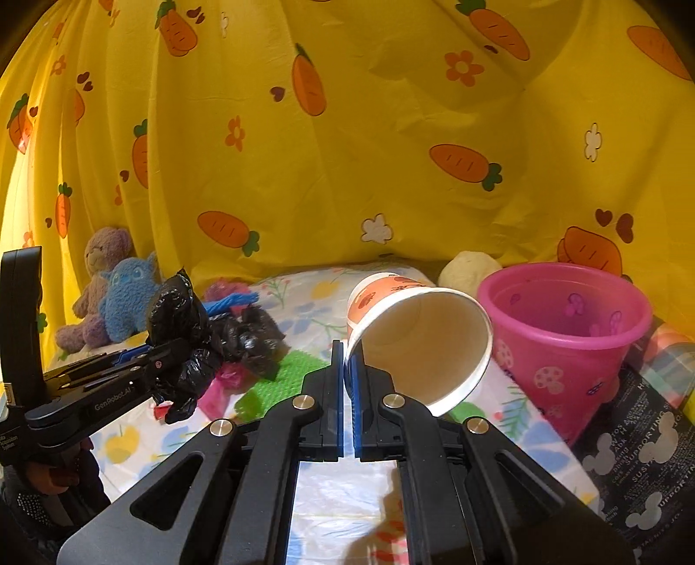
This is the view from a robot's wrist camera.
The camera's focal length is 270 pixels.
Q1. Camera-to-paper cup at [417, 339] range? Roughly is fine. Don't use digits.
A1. sixteen centimetres

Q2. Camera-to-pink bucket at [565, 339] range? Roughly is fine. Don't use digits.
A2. sixteen centimetres

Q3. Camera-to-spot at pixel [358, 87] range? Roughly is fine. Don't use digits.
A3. forty-five centimetres

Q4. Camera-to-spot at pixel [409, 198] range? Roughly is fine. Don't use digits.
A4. fifty-two centimetres

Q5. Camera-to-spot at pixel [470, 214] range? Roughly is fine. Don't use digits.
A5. fifty-five centimetres

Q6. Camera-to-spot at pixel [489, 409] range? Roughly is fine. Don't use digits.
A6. twenty-one centimetres

